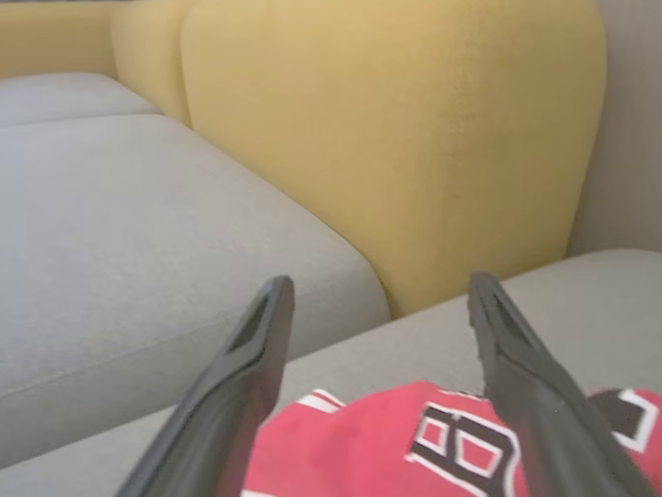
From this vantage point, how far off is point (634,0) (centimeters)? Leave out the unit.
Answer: 54.0
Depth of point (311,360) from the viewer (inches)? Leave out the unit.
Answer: 14.8
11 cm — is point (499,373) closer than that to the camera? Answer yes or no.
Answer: Yes
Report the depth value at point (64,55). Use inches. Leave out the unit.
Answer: 88.5
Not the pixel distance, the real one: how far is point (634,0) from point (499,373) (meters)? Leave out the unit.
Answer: 0.686
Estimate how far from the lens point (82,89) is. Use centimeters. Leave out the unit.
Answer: 174.4
